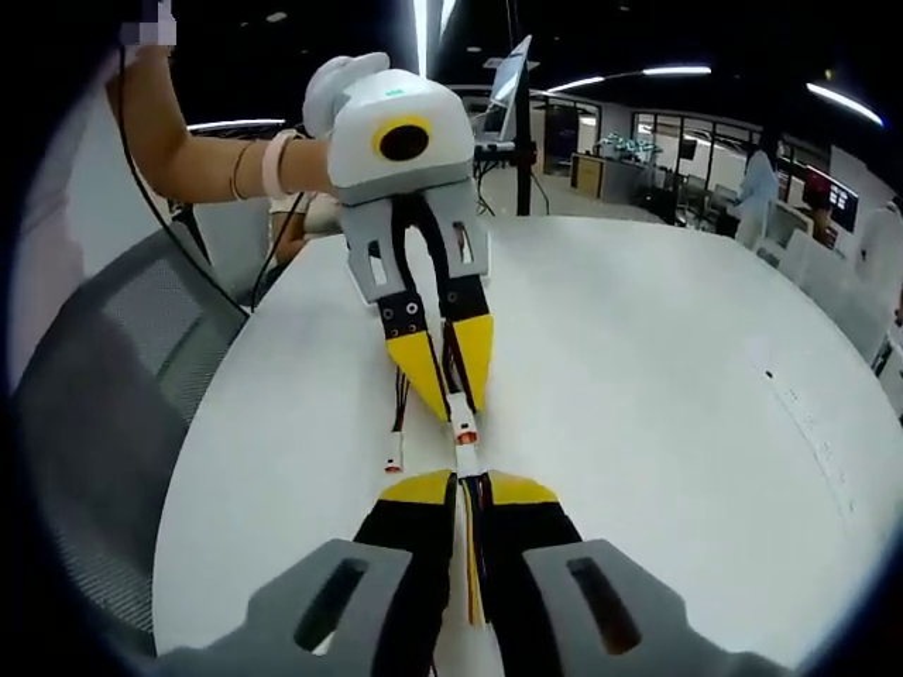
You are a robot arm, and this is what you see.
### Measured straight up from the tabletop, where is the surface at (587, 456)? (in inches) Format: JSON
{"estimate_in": 0.0}

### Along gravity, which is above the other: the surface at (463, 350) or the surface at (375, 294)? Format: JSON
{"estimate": "surface at (375, 294)"}

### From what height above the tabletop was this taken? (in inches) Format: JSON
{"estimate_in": 6.4}

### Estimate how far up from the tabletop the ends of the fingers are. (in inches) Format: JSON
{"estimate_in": 1.6}

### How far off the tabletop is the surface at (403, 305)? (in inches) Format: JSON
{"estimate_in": 3.3}

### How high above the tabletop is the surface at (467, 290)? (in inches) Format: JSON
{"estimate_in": 3.5}

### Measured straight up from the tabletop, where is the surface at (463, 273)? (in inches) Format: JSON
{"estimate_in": 3.8}

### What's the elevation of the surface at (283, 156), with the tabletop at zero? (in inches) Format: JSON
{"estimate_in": 6.8}

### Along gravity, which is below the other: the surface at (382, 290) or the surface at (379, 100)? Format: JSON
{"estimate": "surface at (382, 290)"}

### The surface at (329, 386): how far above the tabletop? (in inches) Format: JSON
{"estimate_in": 0.0}

